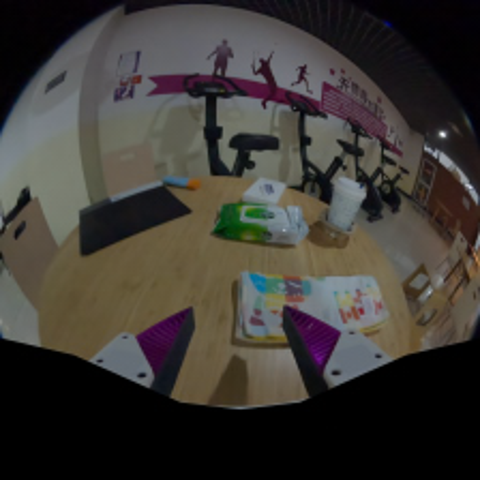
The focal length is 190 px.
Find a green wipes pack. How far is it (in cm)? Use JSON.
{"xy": [258, 223], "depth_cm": 41.1}
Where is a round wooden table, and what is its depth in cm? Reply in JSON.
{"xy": [151, 290], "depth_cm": 28.8}
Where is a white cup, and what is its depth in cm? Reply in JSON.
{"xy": [346, 202], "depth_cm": 39.7}
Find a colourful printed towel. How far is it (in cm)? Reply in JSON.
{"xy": [307, 305], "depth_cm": 28.1}
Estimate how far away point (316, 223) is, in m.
0.513
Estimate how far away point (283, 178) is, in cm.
252.2
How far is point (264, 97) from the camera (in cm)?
168.3
